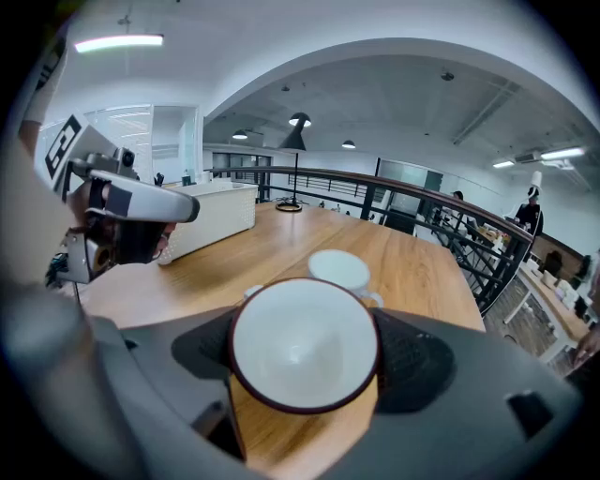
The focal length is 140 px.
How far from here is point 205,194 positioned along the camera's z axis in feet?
0.92

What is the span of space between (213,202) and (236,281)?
0.21m

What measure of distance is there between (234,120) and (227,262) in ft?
21.38

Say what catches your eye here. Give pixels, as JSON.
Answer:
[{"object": "cup", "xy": [302, 342]}]

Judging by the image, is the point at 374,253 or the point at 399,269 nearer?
the point at 399,269

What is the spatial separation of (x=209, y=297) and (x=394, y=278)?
15.21 inches

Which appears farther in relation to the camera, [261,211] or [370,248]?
[261,211]

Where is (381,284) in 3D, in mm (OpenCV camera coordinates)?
(160, 99, 278)

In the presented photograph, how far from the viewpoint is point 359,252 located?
1.293 feet

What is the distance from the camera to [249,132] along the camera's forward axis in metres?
4.38

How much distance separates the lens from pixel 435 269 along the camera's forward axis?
34.0 cm

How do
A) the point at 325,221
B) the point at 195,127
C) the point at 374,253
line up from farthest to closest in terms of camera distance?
the point at 195,127, the point at 325,221, the point at 374,253

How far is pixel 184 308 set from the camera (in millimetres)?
173

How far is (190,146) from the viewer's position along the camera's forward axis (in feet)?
7.15

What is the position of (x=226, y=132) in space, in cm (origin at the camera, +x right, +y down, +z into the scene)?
(-303.8, -401.0, 412.9)

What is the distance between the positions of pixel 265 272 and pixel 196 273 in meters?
0.15

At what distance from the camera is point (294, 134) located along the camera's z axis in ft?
1.95

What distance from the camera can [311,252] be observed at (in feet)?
1.22
